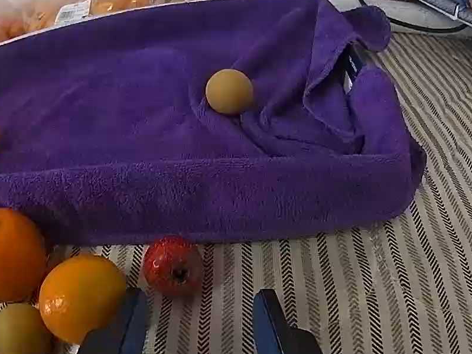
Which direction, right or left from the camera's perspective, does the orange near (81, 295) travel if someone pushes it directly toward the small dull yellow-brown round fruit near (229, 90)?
right
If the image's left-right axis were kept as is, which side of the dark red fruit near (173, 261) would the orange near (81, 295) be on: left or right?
left
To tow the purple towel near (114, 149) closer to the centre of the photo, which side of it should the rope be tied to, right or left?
right
